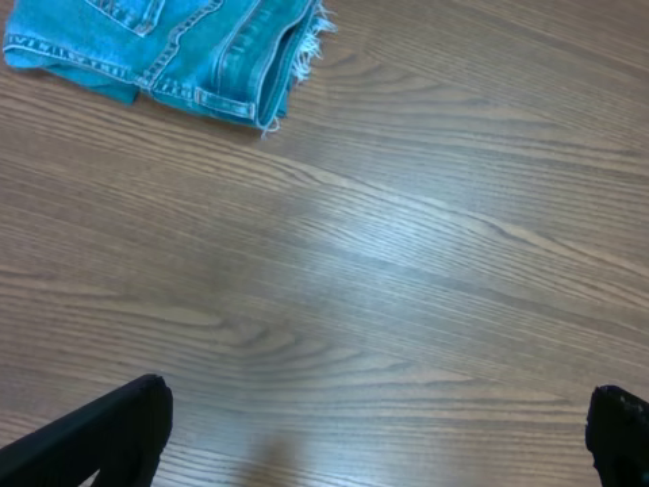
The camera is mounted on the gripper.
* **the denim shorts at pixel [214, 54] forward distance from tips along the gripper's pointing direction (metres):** 0.300
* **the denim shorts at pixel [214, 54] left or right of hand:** left
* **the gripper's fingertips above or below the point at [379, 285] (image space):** below
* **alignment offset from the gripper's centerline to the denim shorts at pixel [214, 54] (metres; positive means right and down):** [-0.132, -0.055]
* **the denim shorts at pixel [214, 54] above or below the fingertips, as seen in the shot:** above
